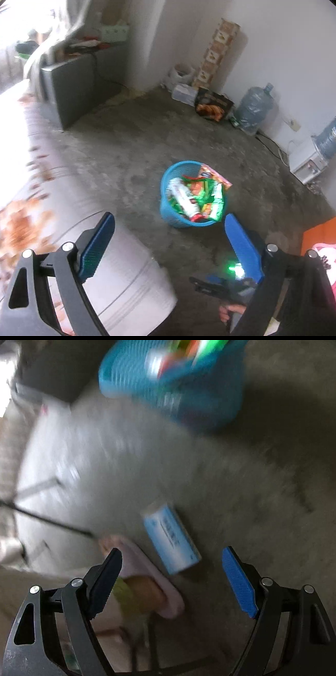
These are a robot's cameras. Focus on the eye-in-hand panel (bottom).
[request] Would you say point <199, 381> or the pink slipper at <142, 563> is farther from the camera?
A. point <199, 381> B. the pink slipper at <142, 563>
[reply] B.
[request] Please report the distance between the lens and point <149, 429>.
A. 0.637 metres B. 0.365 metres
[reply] B.
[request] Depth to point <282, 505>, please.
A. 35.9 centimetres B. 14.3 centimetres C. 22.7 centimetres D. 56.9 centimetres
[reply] C.
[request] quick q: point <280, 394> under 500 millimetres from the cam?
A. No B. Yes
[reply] B.
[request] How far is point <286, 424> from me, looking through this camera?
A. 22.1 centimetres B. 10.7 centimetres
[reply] A.
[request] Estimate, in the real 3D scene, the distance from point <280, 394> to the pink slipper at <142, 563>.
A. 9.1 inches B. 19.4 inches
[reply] B.
